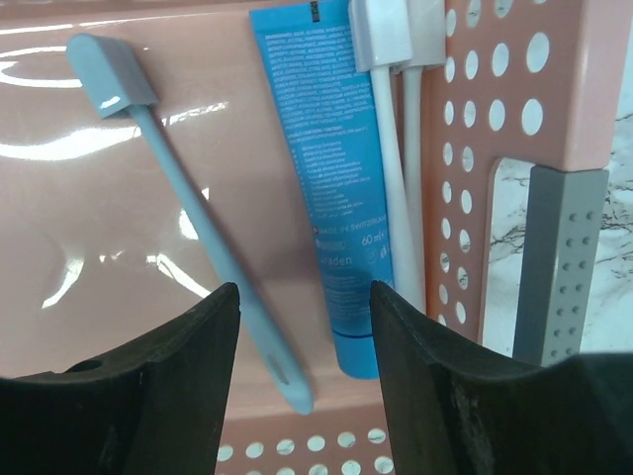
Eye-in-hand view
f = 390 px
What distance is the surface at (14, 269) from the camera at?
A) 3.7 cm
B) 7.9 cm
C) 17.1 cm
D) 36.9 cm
C
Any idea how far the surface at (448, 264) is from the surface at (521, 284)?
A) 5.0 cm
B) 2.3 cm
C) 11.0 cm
A
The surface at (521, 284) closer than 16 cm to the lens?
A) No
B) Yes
B
